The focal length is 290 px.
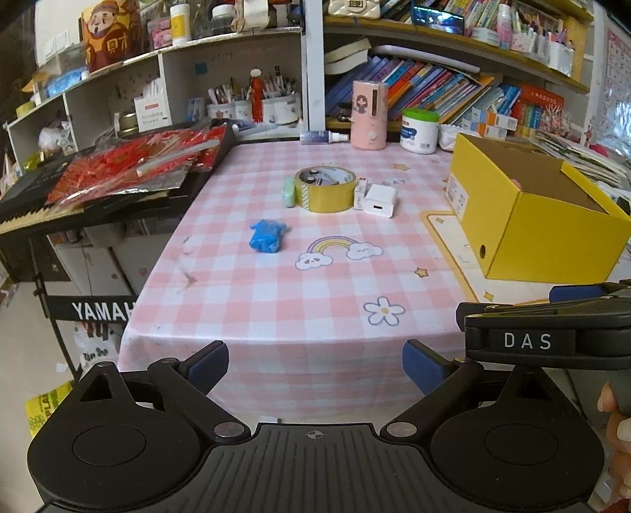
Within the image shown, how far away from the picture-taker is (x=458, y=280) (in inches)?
12.28

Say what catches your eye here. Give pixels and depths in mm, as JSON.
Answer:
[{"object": "table", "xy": [275, 300], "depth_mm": 295}]

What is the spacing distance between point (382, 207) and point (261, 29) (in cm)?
51.4

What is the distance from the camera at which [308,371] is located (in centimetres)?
28.2

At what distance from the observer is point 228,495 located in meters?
0.040

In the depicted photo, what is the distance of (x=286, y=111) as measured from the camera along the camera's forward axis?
31.34 inches

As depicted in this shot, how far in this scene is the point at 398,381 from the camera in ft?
0.992

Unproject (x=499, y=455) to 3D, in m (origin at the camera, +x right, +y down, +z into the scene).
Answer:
(0.039, 0.039, 0.045)

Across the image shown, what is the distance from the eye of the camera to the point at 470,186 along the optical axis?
36.0cm

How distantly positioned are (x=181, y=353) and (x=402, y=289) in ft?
0.783

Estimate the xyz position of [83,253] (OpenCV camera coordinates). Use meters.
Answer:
(-0.979, -0.079, 0.952)

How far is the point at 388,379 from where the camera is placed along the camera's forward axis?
297 mm

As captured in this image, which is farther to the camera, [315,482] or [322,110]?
[322,110]

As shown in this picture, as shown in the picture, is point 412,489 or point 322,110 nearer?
point 412,489

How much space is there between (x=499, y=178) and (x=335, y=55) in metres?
0.570

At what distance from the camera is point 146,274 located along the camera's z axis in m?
1.080

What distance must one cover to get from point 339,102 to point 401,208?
0.459m

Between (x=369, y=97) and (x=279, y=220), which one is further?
(x=369, y=97)
